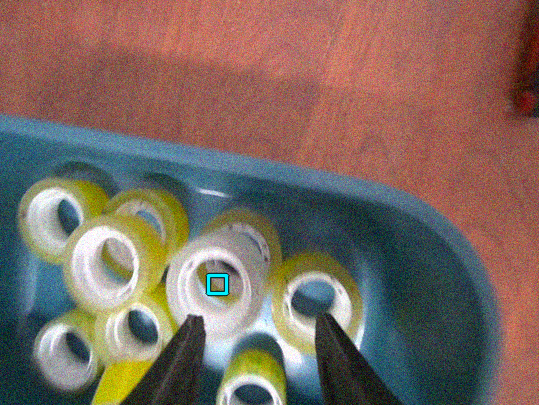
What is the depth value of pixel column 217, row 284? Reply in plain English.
I'd estimate 12.6 cm.
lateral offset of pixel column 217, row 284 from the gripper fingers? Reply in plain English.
From here, 2.6 cm to the left.
